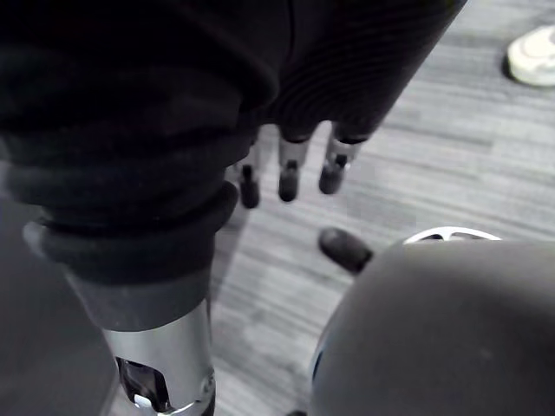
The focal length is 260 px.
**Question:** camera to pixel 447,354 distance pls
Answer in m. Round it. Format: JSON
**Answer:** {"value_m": 0.11}

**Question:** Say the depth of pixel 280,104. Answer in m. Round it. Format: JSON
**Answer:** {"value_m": 0.08}

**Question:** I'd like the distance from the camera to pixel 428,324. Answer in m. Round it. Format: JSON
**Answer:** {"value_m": 0.11}

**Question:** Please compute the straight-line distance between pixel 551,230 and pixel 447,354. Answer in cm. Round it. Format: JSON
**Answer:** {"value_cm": 55}

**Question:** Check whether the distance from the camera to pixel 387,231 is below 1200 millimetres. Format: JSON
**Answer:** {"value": true}

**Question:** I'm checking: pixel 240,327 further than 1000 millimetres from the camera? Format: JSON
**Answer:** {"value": false}

